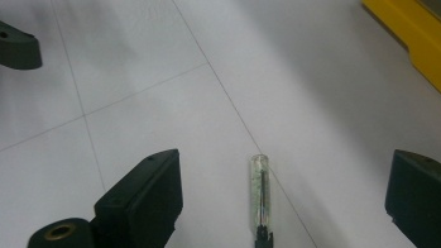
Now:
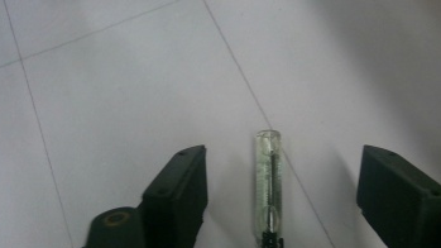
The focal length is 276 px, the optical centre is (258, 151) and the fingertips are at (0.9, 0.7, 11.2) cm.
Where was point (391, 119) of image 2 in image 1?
[352, 144]
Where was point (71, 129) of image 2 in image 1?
[118, 162]
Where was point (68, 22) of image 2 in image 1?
[117, 87]
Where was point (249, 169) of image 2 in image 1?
[246, 184]
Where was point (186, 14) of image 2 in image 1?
[199, 77]
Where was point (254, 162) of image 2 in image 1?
[250, 179]
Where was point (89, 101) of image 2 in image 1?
[131, 142]
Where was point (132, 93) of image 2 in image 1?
[161, 134]
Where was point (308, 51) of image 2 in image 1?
[287, 98]
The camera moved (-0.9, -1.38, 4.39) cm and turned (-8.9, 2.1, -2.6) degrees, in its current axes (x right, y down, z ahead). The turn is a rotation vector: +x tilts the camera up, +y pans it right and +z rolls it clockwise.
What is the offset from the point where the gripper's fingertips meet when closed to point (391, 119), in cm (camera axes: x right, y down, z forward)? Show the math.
Same point in image 1: (352, 144)
Lens distortion: small
Corrected for the turn = (352, 144) rotated by (8.9, -2.1, 2.6) degrees = (343, 105)
Disparity in x = 343 - 391 = -48 px
Pixels from centre = 343 - 258 = 85 px
Depth = (focal length · move right - pixels from centre · move ahead) / disparity = (276 · (-0.9) - 85 · 4.39) / (-48) = (-248.4 - 373.15) / (-48) = -621.55 / (-48) = 12.9 cm
Right of the camera = (x - centre x) · depth / focal length = (391 - 258) · 12.9 / 276 = 6.2 cm
Down from the camera = (y - centre y) · depth / focal length = (119 - 151) · 12.9 / 276 = -1.5 cm
From the fingertips = (right, down, depth) - fingertips = (6.2, -1.5, 12.9) - (0.9, 0.7, 11.2) = (5.3, -2.2, 1.7) cm
Would the fingertips close on that exact spot? no
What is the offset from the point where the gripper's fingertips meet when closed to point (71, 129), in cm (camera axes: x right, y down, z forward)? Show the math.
Same point in image 1: (118, 162)
Lens distortion: small
Corrected for the turn = (118, 162) rotated by (8.9, -2.1, 2.6) degrees = (104, 112)
Disparity in x = 104 - 71 = 33 px
Pixels from centre = 104 - 258 = -154 px
Depth = (focal length · move right - pixels from centre · move ahead) / disparity = (276 · (-0.9) - (-154) · 4.39) / 33 = (-248.4 - (-676.06)) / 33 = 427.66 / 33 = 13.0 cm
Right of the camera = (x - centre x) · depth / focal length = (71 - 258) · 13.0 / 276 = -8.8 cm
Down from the camera = (y - centre y) · depth / focal length = (129 - 151) · 13.0 / 276 = -1.0 cm
From the fingertips = (right, down, depth) - fingertips = (-8.8, -1.0, 13.0) - (0.9, 0.7, 11.2) = (-9.7, -1.7, 1.8) cm
Would the fingertips close on that exact spot? no
